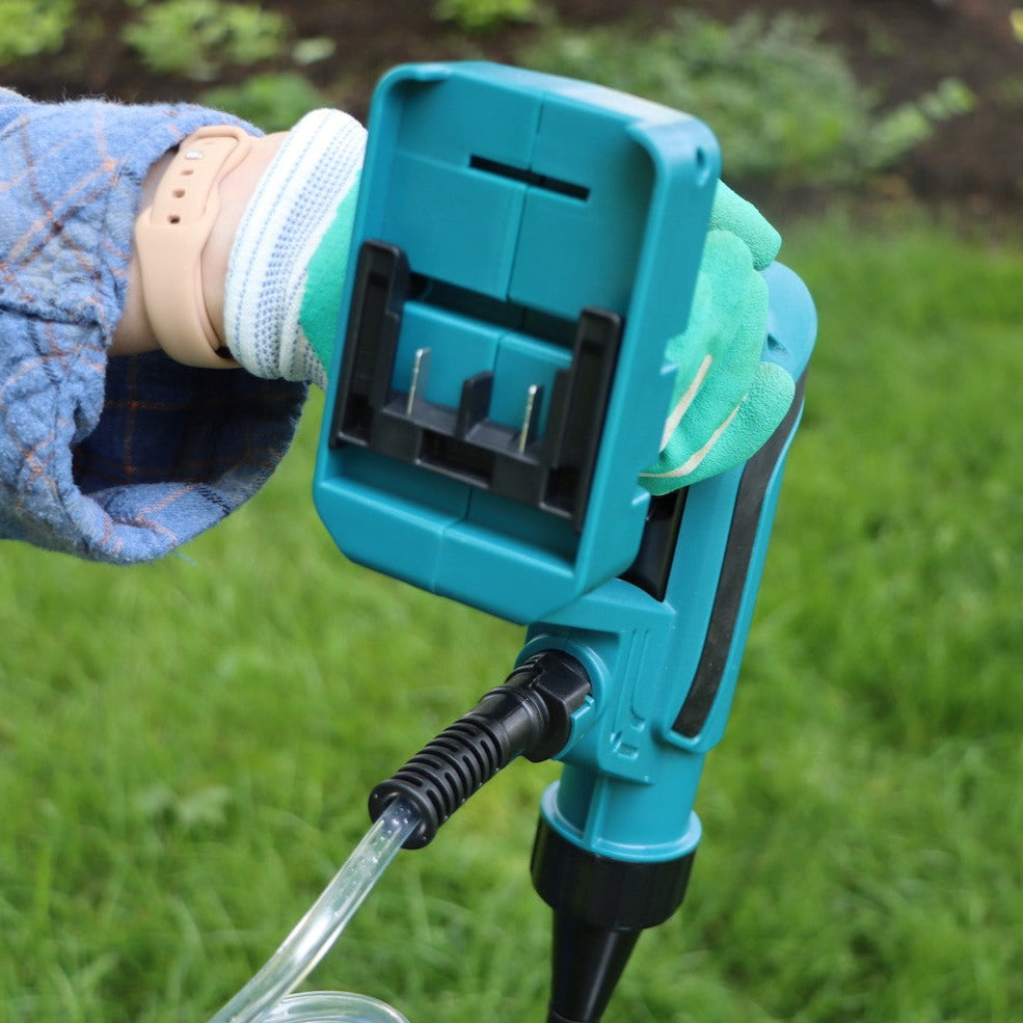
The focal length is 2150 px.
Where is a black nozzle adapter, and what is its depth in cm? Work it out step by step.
Pixel: (489, 742)
Edge pixels: (371, 818), (583, 669)
Size in pixels = √((583 - 371)² + (818 - 669)²) = 259 px
Actual size ≈ 6.3 cm
Distance from the camera = focal length · actual size / size in pixels = 2150 · 6.3 / 259 = 52.3 cm
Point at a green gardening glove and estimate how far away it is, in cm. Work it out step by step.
Pixel: (724, 356)
Edge pixels: (702, 478), (749, 204)
Size in pixels = √((749 - 702)² + (478 - 204)²) = 278 px
Actual size ≈ 6.6 cm
Distance from the camera = focal length · actual size / size in pixels = 2150 · 6.6 / 278 = 51.0 cm
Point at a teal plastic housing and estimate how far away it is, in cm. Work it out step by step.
Pixel: (509, 332)
Edge pixels: (463, 598), (555, 79)
Size in pixels = √((555 - 463)² + (598 - 79)²) = 527 px
Actual size ≈ 11.4 cm
Distance from the camera = focal length · actual size / size in pixels = 2150 · 11.4 / 527 = 46.5 cm
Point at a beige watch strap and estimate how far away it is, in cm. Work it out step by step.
Pixel: (185, 243)
Edge pixels: (172, 357), (199, 129)
Size in pixels = √((199 - 172)² + (357 - 129)²) = 230 px
Actual size ≈ 5.7 cm
Distance from the camera = focal length · actual size / size in pixels = 2150 · 5.7 / 230 = 53.3 cm
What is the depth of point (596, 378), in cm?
45.4
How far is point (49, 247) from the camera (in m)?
0.518
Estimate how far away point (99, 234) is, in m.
0.521
